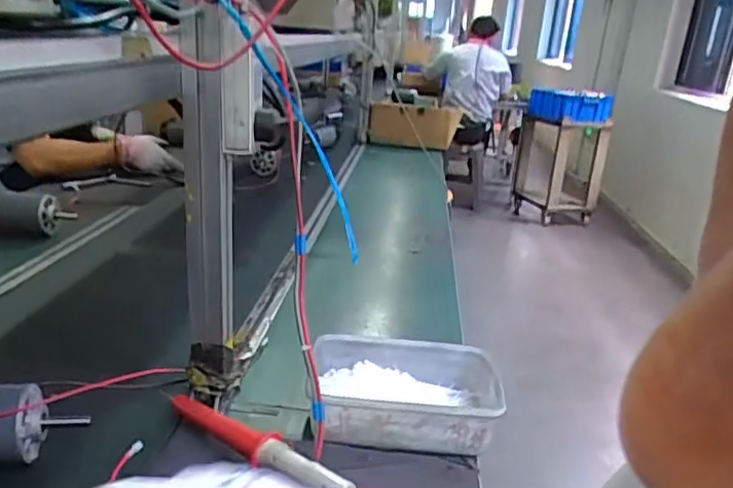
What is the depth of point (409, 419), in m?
0.720
